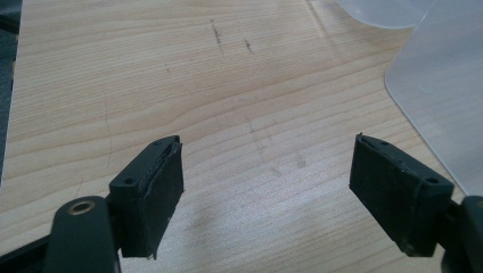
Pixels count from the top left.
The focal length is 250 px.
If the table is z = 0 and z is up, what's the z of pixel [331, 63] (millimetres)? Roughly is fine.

0mm.

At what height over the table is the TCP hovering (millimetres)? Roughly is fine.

33mm.

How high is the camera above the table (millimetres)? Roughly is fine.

137mm.

